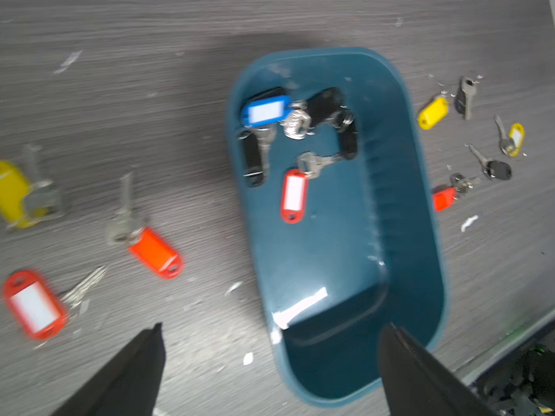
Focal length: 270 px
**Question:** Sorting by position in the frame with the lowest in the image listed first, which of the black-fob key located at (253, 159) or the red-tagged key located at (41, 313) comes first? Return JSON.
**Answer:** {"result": "the red-tagged key"}

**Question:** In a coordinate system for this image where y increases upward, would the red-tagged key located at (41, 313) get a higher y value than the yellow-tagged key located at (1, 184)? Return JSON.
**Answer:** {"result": "no"}

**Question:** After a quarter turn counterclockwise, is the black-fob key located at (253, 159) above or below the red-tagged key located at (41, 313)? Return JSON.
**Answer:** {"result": "above"}

